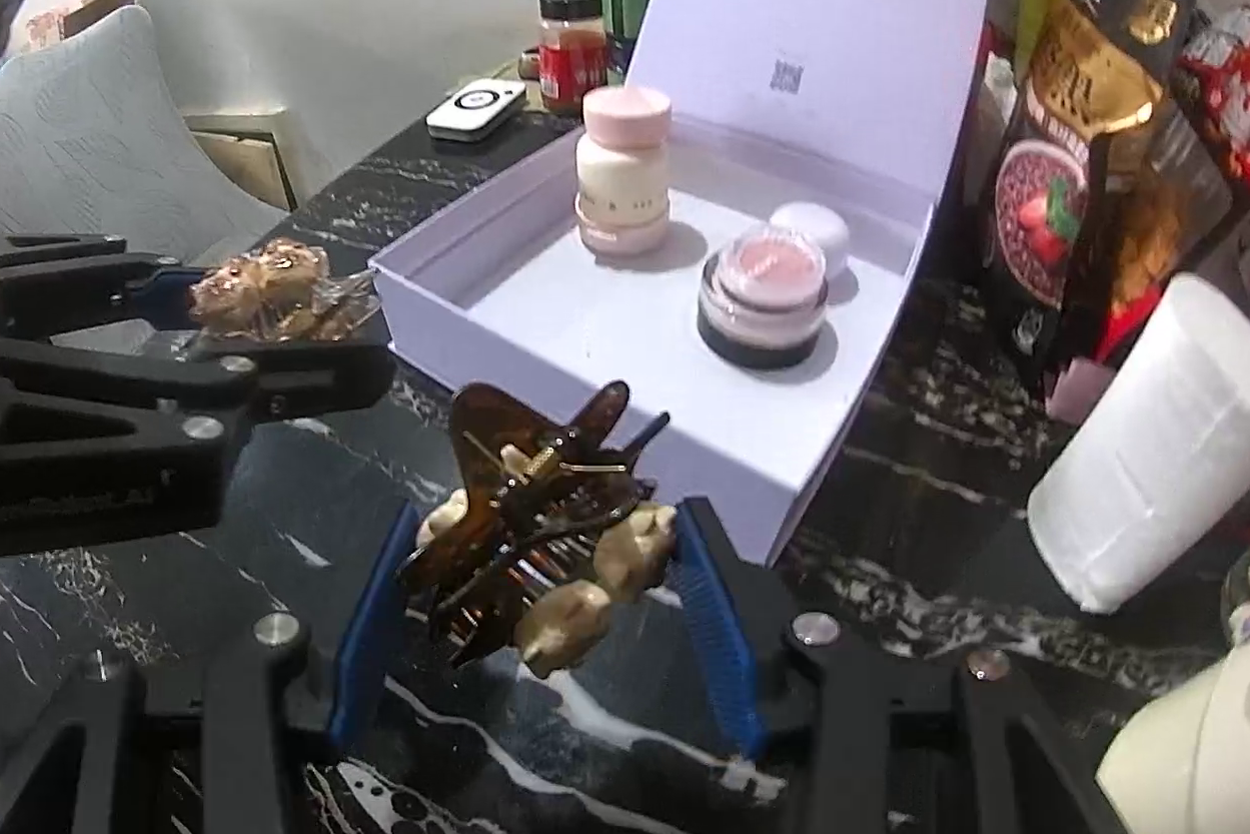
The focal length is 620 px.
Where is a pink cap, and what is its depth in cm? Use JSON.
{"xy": [622, 115], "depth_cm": 31.3}
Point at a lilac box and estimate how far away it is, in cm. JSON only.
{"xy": [811, 29], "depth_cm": 31.6}
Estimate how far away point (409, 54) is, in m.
0.727
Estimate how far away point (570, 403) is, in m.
0.240
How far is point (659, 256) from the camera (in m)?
0.364
